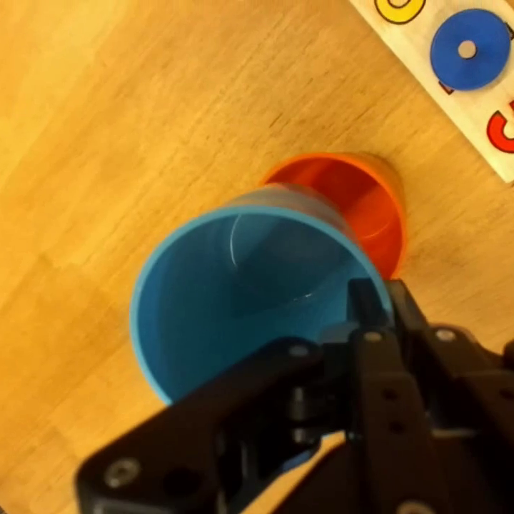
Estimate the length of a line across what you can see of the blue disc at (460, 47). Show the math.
Real size ≈ 3.8 cm
Edges: (431, 40), (508, 60)
Size in the image = √((508 - 431)² + (60 - 40)²) = 80 px
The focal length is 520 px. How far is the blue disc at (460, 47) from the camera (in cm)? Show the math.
Depth = focal length × real size / size in the image = 520 × 3.8 / 80 = 24.7 cm
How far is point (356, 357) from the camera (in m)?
0.117
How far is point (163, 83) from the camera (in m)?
0.337
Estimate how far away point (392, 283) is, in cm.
16.4
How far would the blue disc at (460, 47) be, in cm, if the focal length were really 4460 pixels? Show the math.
Depth = focal length × real size / size in the image = 4460 × 3.8 / 80 = 211.8 cm
